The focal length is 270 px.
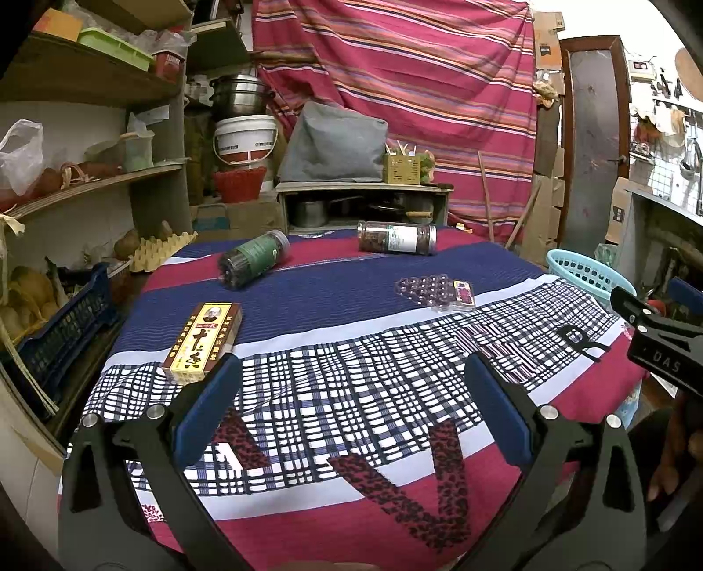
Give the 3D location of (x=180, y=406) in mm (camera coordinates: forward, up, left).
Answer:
(65, -39, 52)

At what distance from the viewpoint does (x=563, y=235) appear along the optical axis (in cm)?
151.1

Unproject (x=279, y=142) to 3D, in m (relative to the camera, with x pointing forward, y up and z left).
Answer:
(1.167, 0.665, 0.347)

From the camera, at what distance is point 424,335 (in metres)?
0.287

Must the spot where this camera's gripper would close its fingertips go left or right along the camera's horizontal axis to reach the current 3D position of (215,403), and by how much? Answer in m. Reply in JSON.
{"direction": "left", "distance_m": 0.046}

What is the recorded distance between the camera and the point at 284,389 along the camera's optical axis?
0.715 ft

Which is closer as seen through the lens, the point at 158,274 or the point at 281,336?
the point at 281,336

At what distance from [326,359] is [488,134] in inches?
70.83

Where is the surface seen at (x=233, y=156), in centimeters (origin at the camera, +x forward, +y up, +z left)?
(101.7, 53.8, 51.1)

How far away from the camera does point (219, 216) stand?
2.883 feet

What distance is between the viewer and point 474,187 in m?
1.545

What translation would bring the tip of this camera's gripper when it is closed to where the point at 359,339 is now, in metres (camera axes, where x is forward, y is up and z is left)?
(0.153, -0.028, -0.009)

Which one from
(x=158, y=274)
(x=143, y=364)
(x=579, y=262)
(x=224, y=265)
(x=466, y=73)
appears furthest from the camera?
(x=466, y=73)

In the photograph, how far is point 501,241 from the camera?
170.4 centimetres

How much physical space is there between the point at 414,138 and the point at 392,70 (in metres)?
0.414

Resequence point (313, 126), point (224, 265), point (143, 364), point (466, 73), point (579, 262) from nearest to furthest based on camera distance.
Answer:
point (143, 364), point (224, 265), point (579, 262), point (313, 126), point (466, 73)

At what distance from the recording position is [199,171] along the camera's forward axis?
0.940 m

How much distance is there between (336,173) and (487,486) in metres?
1.159

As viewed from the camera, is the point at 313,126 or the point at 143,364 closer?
the point at 143,364

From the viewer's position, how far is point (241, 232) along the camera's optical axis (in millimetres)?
910

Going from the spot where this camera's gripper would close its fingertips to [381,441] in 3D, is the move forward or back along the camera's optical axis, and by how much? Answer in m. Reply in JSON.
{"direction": "forward", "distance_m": 0.042}

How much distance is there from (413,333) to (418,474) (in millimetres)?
165

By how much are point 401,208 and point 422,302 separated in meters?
0.875

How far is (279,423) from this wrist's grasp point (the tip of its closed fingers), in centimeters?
10.9

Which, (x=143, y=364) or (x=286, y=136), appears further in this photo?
(x=286, y=136)

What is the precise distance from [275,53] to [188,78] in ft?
1.516

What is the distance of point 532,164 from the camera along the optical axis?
151.4 centimetres
